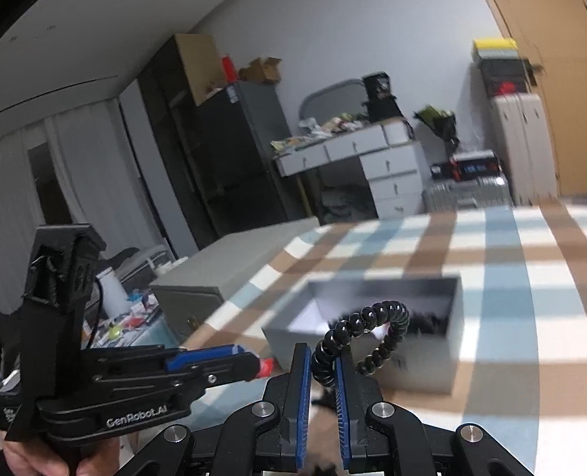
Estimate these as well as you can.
From the camera's point of view, which is nearer: the spot at x=197, y=451 or the spot at x=273, y=67?
The spot at x=197, y=451.

Give me the range from the camera to the spot at x=351, y=184. Use m. A rough figure will do.
About 2.2 m.

how far away is the spot at x=129, y=161 from the camera in this shot
Use m. A rough figure will do.
About 3.0 m.

